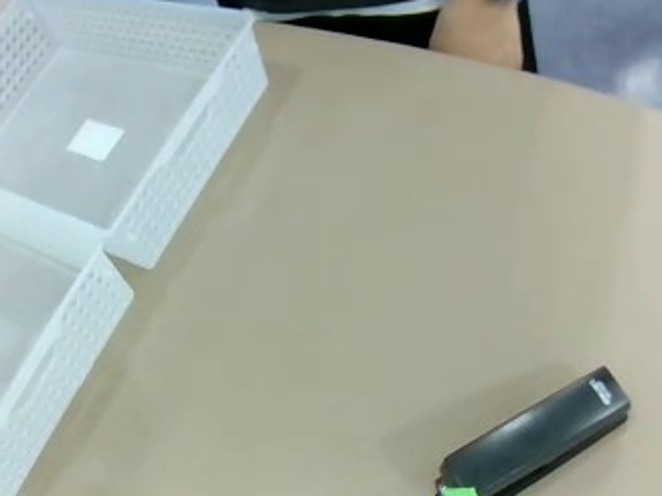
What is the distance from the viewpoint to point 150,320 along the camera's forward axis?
52.4 centimetres

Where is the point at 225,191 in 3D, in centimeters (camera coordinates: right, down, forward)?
(-8.1, -4.4, 56.5)

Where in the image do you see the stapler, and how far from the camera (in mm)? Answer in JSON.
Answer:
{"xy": [539, 438], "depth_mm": 378}

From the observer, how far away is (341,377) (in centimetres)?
46.8

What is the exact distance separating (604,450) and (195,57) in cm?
45.0

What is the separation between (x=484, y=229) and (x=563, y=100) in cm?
12.8

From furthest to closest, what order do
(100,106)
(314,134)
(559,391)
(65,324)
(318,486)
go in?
1. (100,106)
2. (314,134)
3. (65,324)
4. (318,486)
5. (559,391)

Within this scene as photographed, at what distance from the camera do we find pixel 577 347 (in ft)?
1.446

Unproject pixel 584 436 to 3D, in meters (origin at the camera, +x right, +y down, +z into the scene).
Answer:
(0.141, 0.100, 0.379)

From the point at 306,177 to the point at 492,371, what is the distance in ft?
0.673

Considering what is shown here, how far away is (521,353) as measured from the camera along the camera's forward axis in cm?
44.8

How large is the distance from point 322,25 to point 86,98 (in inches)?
10.11

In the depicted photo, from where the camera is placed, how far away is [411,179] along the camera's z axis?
53.0 cm

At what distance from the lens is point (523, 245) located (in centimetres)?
48.3

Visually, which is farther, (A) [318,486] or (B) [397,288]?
(B) [397,288]

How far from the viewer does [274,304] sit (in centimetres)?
50.6

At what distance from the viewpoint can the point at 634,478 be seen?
1.289 ft

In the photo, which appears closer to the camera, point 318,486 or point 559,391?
point 559,391
